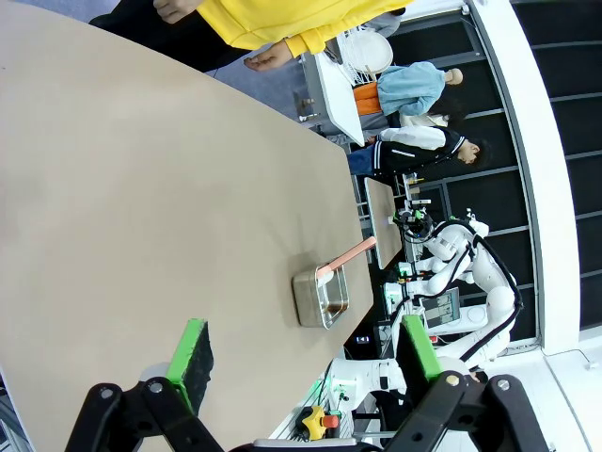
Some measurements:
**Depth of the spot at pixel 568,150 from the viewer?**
3263 mm.

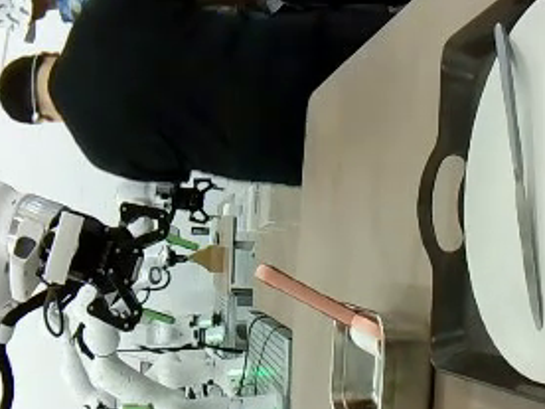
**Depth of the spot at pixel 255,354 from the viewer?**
2826 mm.

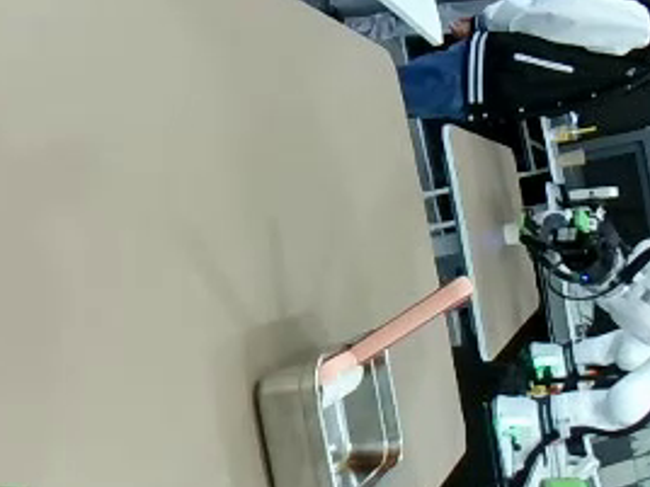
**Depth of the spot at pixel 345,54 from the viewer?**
1040 mm.

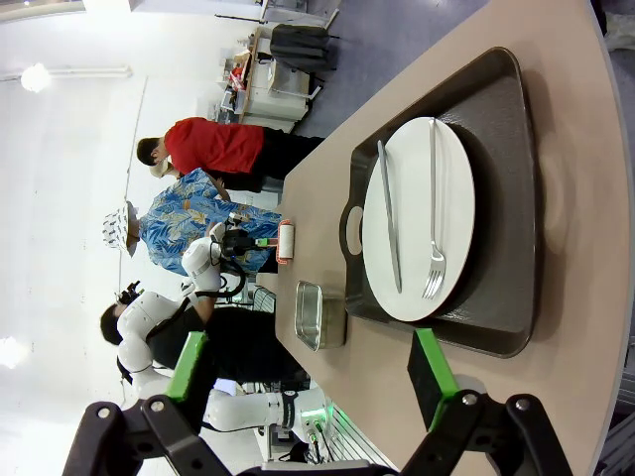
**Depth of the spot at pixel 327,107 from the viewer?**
3616 mm.

